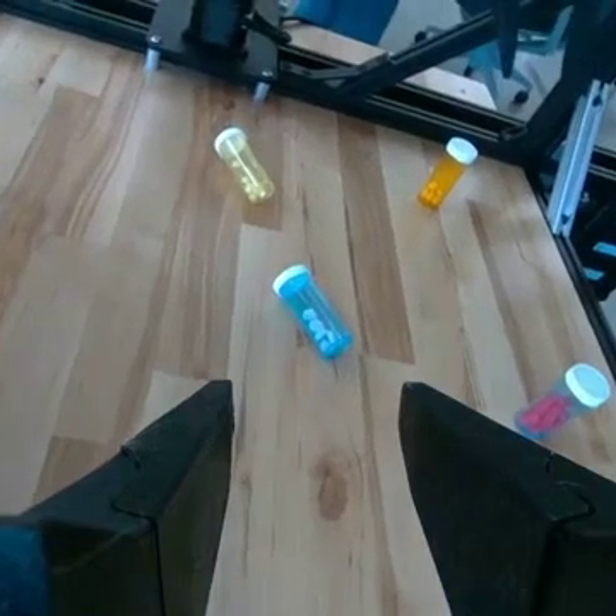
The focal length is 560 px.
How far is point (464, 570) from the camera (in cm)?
8.0
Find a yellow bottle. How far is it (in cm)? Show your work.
Pixel: (231, 144)
Opposite edges: (223, 130), (263, 200)
Size in the image = √((263 − 223)² + (200 − 130)²) = 81 px
True size ≈ 6.6 cm
Depth = focal length × true size / size in the image = 560 × 6.6 / 81 = 45.6 cm
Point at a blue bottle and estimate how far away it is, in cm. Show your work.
Pixel: (296, 290)
Opposite edges: (284, 270), (342, 350)
Size in the image = √((342 − 284)² + (350 − 270)²) = 99 px
True size ≈ 6.6 cm
Depth = focal length × true size / size in the image = 560 × 6.6 / 99 = 37.3 cm
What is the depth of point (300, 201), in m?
0.465
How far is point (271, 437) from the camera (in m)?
0.321
